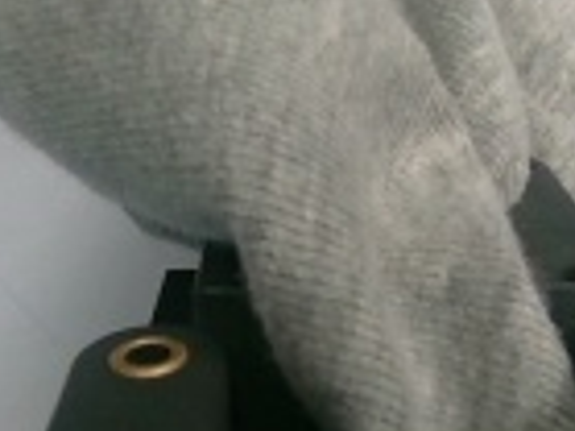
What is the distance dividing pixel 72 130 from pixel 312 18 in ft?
0.089

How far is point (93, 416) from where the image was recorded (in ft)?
0.230

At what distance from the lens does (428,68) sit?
0.317 feet

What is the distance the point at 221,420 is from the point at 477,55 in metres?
0.056

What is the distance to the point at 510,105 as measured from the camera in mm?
105

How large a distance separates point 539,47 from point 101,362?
75mm

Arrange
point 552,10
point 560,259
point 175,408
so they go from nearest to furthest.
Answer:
point 175,408 < point 560,259 < point 552,10

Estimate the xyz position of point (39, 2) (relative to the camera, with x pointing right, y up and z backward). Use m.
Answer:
(-0.025, 0.021, -0.092)

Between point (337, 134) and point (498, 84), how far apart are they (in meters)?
0.027

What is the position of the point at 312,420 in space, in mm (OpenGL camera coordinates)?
(2, -20, -85)

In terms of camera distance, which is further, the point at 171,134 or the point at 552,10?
the point at 552,10

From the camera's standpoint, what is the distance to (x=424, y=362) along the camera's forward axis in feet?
0.274

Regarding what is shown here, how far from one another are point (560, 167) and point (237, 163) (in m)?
0.054

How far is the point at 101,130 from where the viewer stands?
0.301 ft

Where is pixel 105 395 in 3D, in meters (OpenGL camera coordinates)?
(-0.015, -0.015, -0.073)

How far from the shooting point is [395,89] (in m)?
0.093

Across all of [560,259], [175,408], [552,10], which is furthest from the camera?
[552,10]

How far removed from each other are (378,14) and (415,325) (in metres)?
0.034

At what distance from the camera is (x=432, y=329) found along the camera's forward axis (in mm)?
85

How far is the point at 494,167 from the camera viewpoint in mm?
102

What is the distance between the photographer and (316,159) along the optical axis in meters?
0.086

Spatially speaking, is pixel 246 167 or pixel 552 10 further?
pixel 552 10
